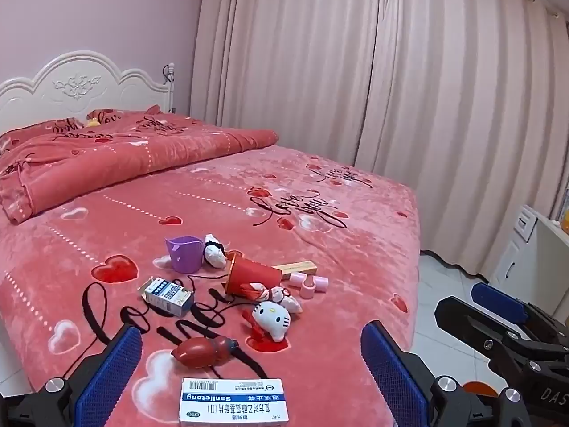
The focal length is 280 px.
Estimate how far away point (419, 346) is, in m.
1.025
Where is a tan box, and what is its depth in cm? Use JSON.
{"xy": [296, 268], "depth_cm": 49.9}
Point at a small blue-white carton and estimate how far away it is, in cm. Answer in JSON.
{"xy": [167, 296], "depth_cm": 38.8}
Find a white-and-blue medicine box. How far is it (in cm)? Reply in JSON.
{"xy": [234, 403], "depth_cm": 25.6}
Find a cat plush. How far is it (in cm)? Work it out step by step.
Location: (272, 320)
Edges: (260, 302), (278, 342)
Size in pixels = √((278 − 260)² + (342 − 302)²) = 44 px
Physical size ≈ 6.1 cm
Distance = focal length × physical size / size in pixels = 280 × 6.1 / 44 = 38.8 cm
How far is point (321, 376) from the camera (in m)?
0.317
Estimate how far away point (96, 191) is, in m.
0.797
